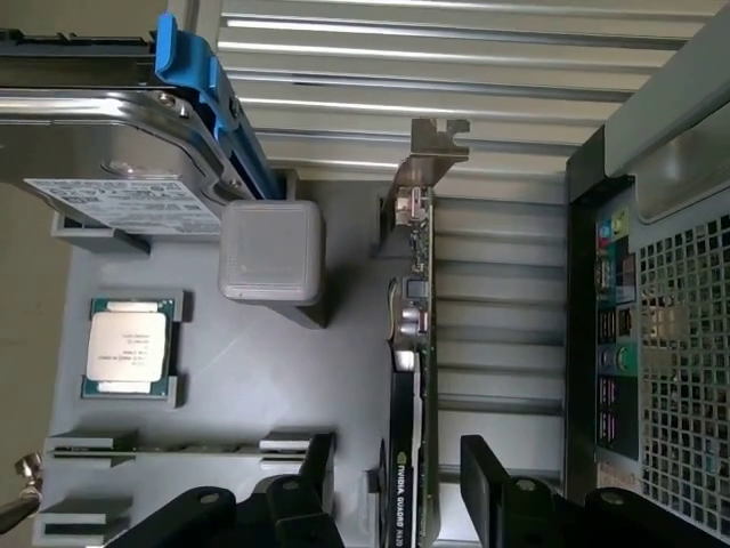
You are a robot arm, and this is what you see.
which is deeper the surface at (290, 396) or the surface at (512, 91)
the surface at (512, 91)
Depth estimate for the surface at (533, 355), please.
26.4 cm
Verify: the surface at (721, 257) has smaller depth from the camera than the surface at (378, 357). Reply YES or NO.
YES
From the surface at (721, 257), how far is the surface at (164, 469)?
28.0 cm
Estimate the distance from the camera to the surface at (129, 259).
26.7 cm
